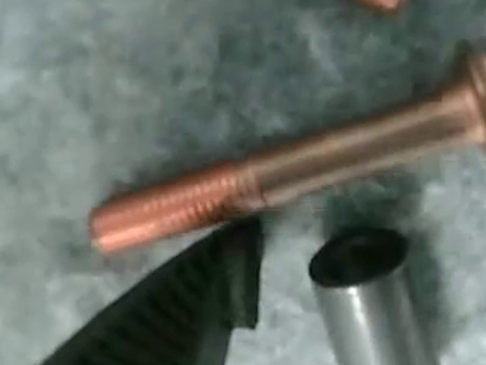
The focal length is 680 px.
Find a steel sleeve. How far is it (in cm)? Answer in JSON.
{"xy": [376, 347], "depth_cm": 11.5}
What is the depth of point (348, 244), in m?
0.12
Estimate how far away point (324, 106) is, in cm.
11.2
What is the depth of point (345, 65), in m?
0.11
